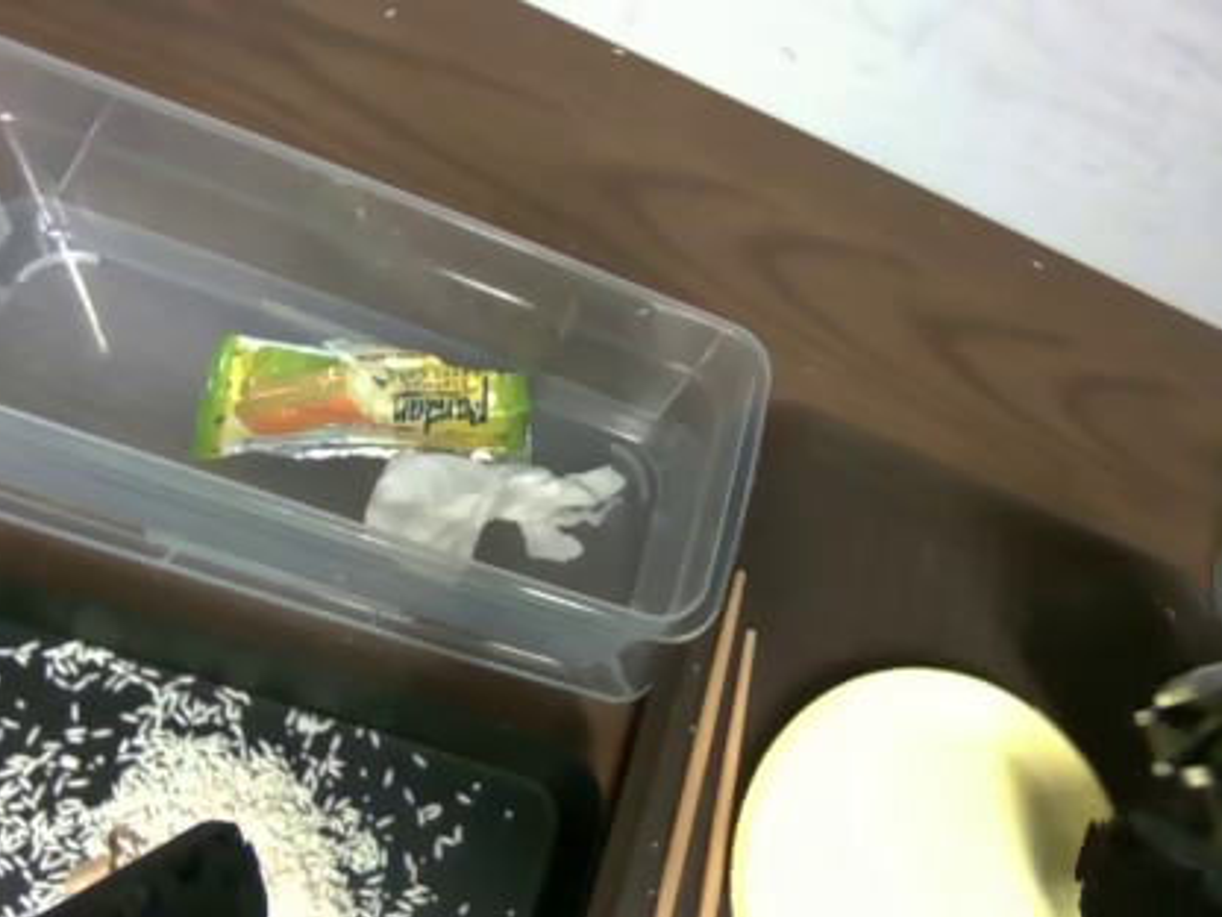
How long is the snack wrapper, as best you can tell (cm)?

Somewhere around 13.1 centimeters.

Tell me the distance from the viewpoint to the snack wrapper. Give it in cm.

Looks like 41.0 centimeters.

